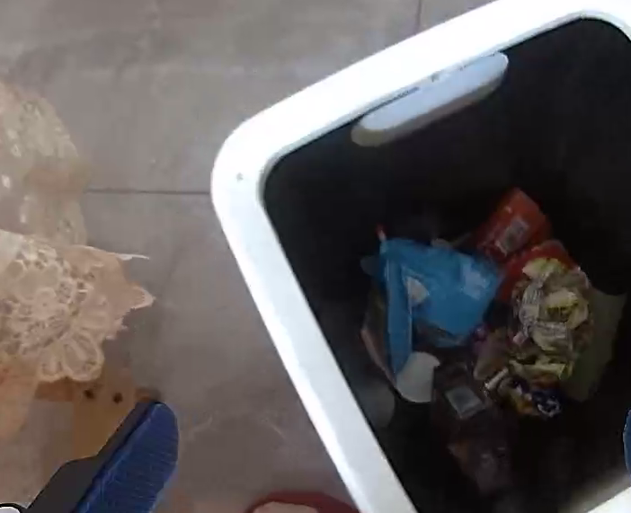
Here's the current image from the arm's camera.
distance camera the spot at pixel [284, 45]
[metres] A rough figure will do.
approximately 0.57 metres
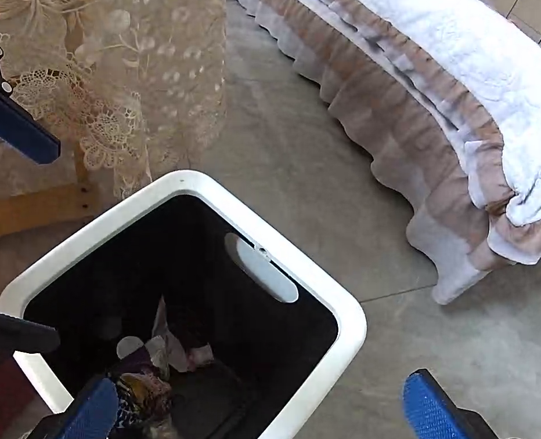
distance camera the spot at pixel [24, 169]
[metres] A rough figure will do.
approximately 0.43 metres
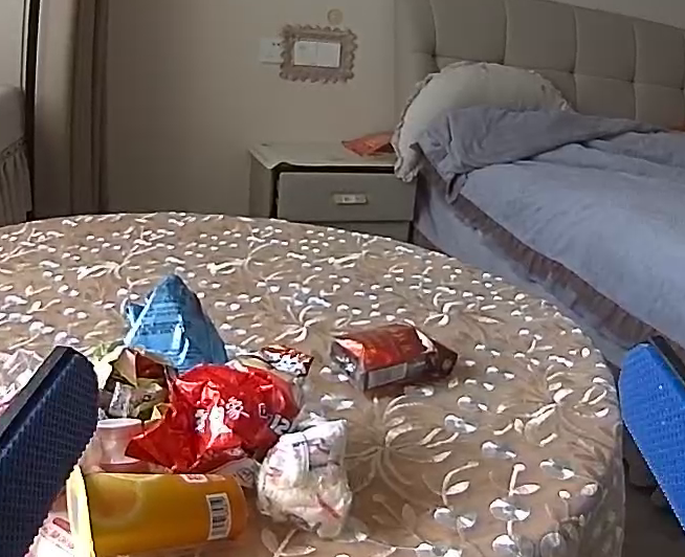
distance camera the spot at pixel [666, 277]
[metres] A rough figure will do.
approximately 1.09 metres
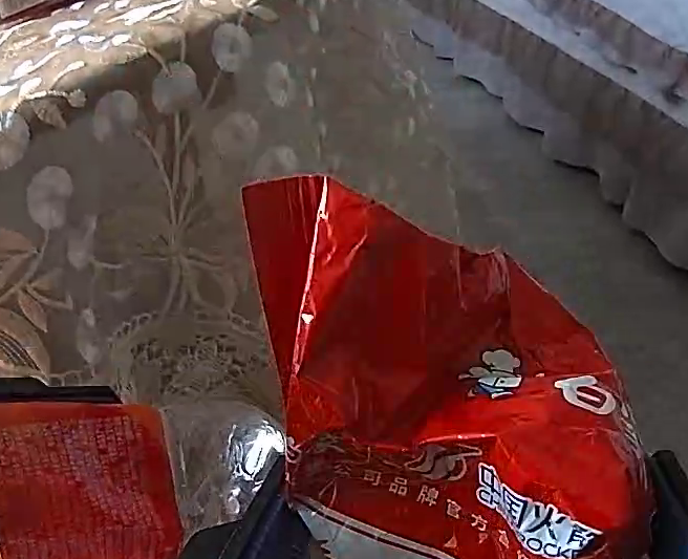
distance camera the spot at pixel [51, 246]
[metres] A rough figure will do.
approximately 0.24 metres
